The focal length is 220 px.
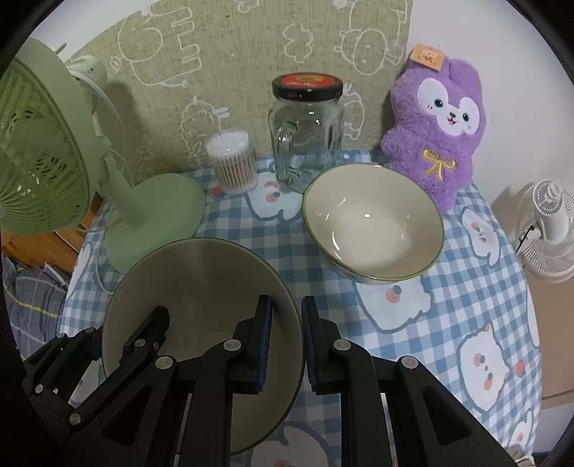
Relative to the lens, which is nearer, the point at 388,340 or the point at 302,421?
the point at 302,421

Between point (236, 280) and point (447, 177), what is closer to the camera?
point (236, 280)

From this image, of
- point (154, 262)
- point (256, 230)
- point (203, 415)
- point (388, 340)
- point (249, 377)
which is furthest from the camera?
point (256, 230)

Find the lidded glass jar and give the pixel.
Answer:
[307,129]

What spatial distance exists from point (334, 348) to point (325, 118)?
0.195m

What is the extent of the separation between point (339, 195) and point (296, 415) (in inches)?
7.98

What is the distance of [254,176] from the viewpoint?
10.91 inches

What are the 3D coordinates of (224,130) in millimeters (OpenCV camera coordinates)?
(-79, -150, 250)

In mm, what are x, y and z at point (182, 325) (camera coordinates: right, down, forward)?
(-78, 60, 148)

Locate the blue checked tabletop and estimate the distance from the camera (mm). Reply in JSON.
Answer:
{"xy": [466, 295], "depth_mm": 185}

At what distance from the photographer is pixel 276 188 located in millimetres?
282

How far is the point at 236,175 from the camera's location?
25.6 centimetres

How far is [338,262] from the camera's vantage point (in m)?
0.147

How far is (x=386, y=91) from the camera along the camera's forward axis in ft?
0.743

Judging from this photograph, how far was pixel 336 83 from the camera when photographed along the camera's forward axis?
16.7cm

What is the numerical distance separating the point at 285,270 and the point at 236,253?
3.95 inches

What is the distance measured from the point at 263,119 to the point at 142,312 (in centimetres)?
27.0

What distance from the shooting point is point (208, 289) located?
150mm

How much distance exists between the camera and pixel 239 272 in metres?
0.133
